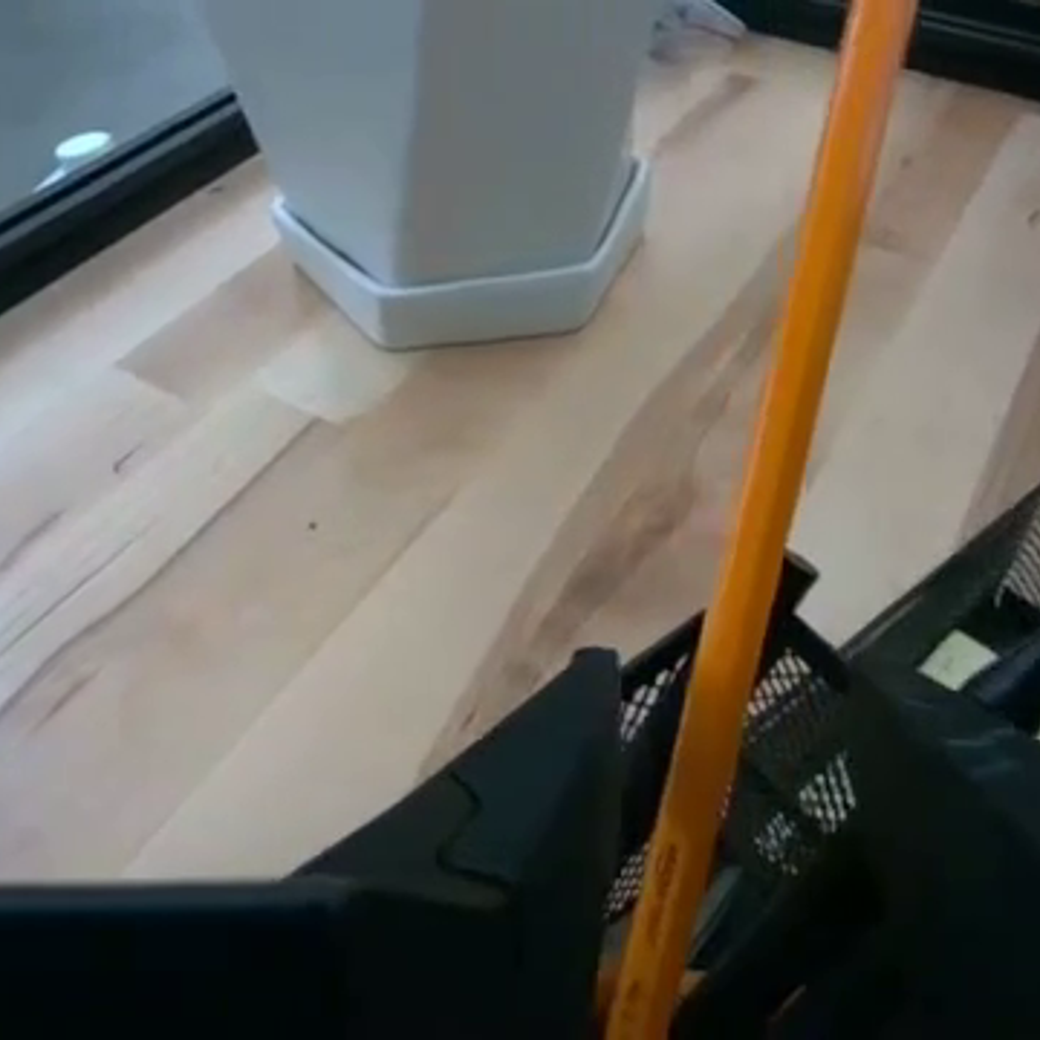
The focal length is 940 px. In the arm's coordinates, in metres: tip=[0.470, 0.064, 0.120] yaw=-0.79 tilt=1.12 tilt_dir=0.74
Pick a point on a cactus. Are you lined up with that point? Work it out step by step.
Cactus: at (457, 145)
Going straight down, the gripper lands at: (738, 690)
Offset right in the image ≈ -0.062 m
Offset up in the image ≈ 0.188 m
Image right, in the arm's axes = (cos(yaw), sin(yaw)) = (cos(-0.79), sin(-0.79)) = (0.704, -0.710)
Image up, in the arm's axes = (-sin(yaw), cos(yaw)) = (0.710, 0.704)
Move = offset right · image right + offset up · image up = -0.062 · (0.704, -0.710) + 0.188 · (0.710, 0.704) = (0.090, 0.176) m
Goal = tip + move = (0.470, 0.064) + (0.090, 0.176) = (0.560, 0.240) m
Distance to move = √(0.090² + 0.176²) = 0.198 m
Lined up (within 0.02 m)? 0.198 ≥ 0.02, so no
